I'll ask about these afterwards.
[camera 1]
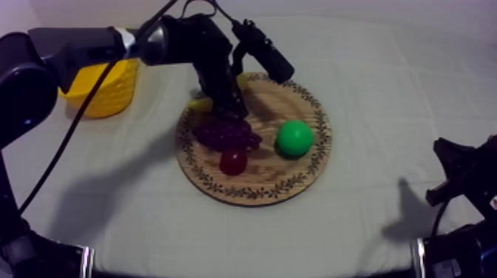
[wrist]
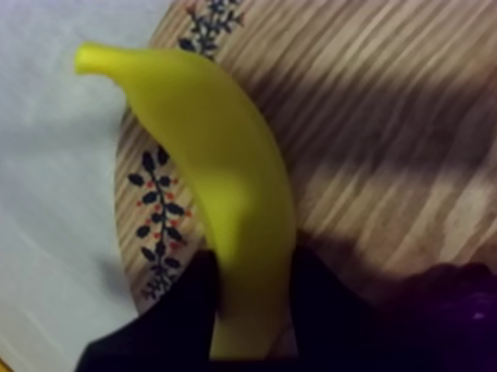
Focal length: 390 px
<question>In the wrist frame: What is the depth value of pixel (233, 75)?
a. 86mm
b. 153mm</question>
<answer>b</answer>
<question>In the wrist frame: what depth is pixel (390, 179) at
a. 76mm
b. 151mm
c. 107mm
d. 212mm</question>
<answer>b</answer>
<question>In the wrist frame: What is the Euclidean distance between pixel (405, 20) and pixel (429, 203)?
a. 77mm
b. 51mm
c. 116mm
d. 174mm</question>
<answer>a</answer>
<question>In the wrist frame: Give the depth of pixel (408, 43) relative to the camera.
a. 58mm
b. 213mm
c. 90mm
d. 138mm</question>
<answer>d</answer>
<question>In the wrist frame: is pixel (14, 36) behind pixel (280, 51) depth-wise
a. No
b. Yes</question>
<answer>b</answer>
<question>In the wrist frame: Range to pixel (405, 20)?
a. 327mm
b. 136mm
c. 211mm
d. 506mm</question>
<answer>b</answer>
